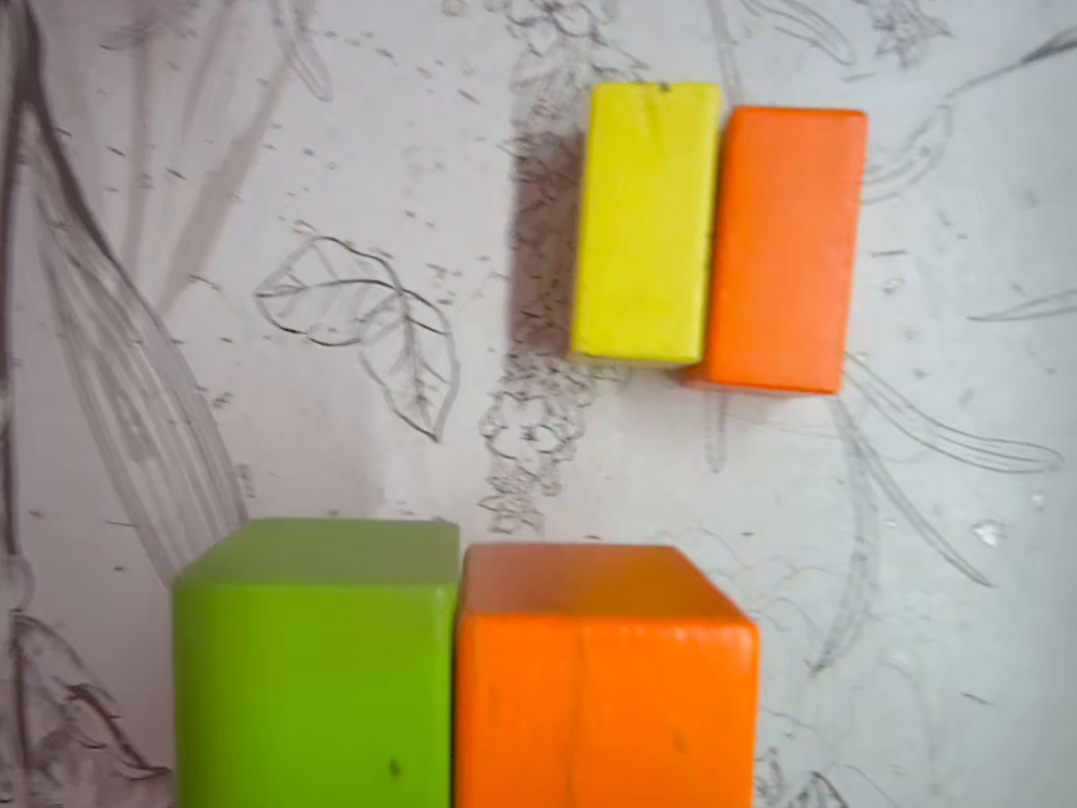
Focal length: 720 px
Q1. teleop here, will the yellow block at pixel (x=654, y=142) fit between the pads at 4 cm open? True or false?
A1. True

Q2. Which is at a greater distance from the camera, the green block at pixel (x=316, y=608) or the yellow block at pixel (x=654, y=142)? Reply in plain English.
A2. The yellow block is deeper.

